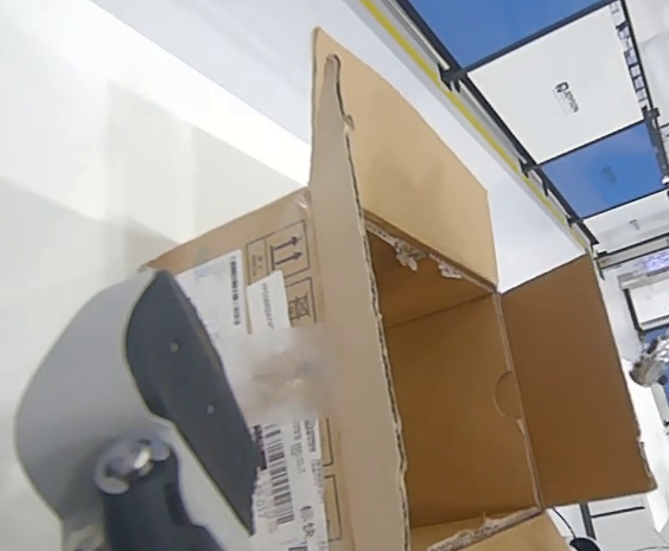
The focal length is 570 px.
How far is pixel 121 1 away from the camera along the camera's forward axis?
150.7cm

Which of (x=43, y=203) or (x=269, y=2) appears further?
(x=269, y=2)

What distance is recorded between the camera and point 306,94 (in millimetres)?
2091

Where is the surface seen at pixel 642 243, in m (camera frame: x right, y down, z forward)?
(3.183, -0.348, 5.437)

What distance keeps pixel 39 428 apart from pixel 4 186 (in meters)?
0.351

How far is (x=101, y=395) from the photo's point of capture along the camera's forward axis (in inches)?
3.59

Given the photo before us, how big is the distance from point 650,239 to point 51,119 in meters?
6.057

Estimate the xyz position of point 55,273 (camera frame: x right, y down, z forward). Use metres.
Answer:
(-0.174, -0.001, 0.402)

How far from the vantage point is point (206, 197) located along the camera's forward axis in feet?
1.755

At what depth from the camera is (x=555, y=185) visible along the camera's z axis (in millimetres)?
4528

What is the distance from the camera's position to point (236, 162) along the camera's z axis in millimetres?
581

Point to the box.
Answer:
[440,327]

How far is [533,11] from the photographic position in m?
2.906

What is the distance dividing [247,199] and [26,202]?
20.6 centimetres

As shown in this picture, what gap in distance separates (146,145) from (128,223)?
0.252ft

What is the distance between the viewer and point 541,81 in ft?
11.213
